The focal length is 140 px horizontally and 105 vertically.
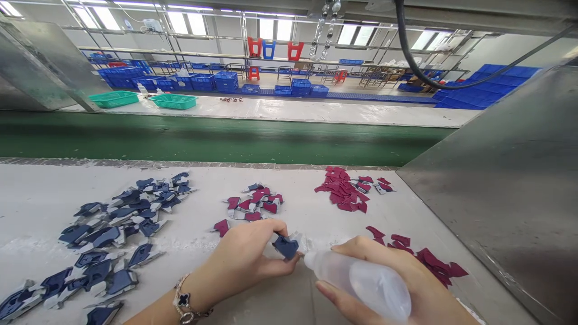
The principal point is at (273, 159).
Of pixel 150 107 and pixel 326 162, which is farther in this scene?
pixel 150 107

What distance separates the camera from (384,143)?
2.088 feet

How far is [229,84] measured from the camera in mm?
3066

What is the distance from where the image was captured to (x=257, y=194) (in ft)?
1.102

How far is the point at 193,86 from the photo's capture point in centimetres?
335.0

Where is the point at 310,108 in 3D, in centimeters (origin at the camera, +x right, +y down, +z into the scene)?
(24.7, -45.3, 95.1)

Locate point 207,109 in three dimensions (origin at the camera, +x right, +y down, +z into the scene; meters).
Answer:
(-0.382, -0.380, 0.823)

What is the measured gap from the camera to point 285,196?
0.366 m

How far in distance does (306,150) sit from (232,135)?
32.8 centimetres

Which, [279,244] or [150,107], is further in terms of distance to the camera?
[150,107]

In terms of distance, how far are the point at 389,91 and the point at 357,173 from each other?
23.786 ft

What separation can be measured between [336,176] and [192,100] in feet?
3.003

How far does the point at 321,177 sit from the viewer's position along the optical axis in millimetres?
426

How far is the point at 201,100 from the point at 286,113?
0.590m

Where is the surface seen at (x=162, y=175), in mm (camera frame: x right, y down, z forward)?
(-318, 63, 403)

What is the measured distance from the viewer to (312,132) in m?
0.669

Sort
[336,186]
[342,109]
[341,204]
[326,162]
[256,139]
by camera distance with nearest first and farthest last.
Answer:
[341,204] → [336,186] → [326,162] → [256,139] → [342,109]

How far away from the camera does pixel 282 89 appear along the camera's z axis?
3557 millimetres

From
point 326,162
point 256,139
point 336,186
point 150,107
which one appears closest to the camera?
point 336,186

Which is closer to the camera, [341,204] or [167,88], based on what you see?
[341,204]

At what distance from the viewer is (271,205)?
324 millimetres

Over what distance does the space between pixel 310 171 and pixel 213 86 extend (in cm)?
403.4

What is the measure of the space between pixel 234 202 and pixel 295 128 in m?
0.544
